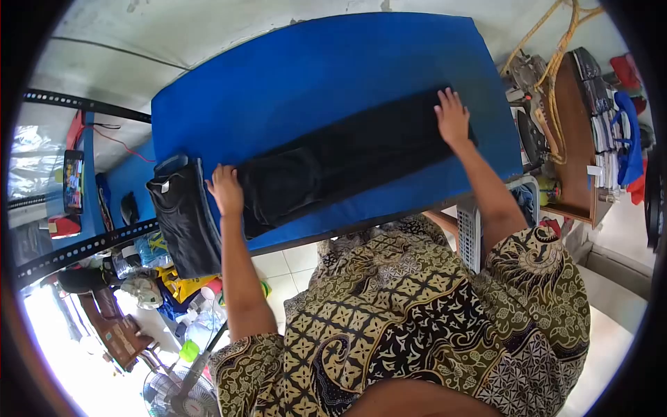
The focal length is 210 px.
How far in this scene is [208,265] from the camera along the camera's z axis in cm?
51.4

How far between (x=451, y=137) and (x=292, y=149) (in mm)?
369

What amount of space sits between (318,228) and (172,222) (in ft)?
1.40

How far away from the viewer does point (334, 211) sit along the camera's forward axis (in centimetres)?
52.5

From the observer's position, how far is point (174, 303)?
3.751 ft

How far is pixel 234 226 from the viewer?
1.329ft

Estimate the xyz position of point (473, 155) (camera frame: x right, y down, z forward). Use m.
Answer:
(0.301, -0.097, 0.389)

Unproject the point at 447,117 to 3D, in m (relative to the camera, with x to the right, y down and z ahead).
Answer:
(0.268, -0.197, 0.436)

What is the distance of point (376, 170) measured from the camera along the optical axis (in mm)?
476

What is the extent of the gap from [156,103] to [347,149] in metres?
0.69

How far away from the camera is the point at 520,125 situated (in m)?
0.52

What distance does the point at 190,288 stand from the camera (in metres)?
1.16

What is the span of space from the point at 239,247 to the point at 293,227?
0.16 metres

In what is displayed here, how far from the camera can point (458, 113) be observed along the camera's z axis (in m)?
0.43

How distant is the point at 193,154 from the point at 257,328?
501mm

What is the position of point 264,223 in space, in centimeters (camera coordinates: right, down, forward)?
(-17.3, 5.8, 49.8)

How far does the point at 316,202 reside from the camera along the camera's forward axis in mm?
493

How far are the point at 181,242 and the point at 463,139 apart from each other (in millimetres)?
791
